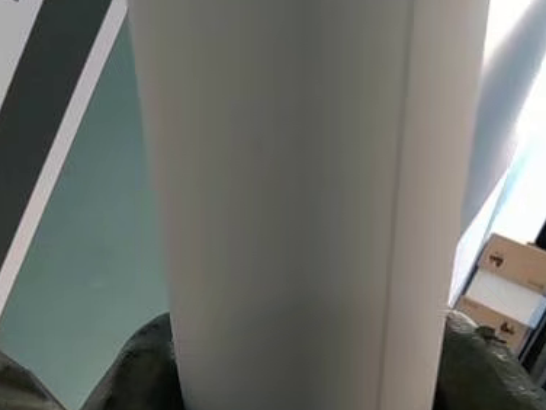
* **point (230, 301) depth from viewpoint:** 6 centimeters
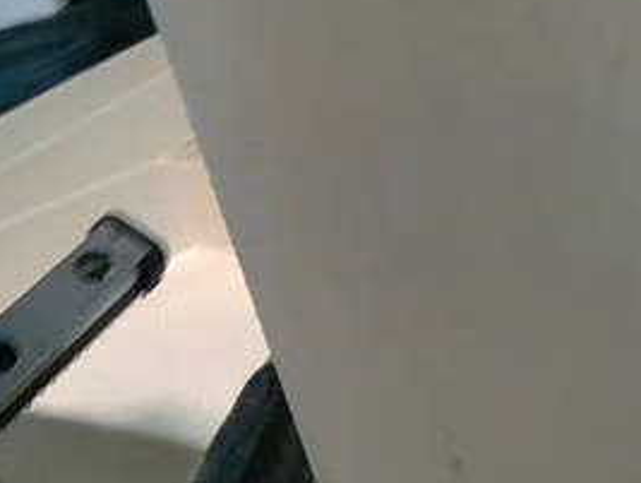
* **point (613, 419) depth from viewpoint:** 5 centimeters
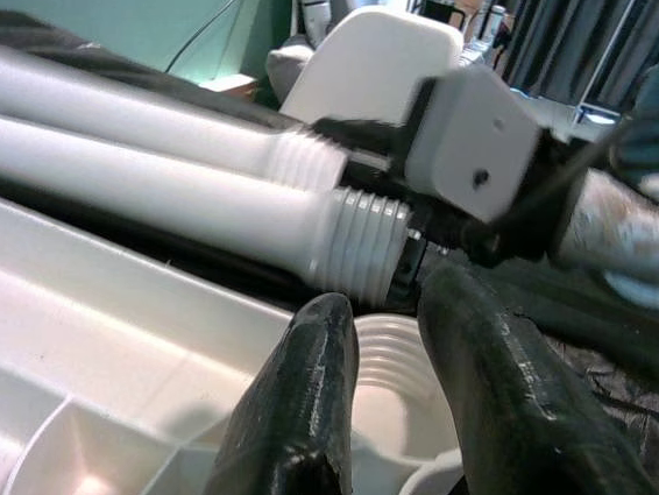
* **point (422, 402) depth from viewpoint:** 19 centimeters
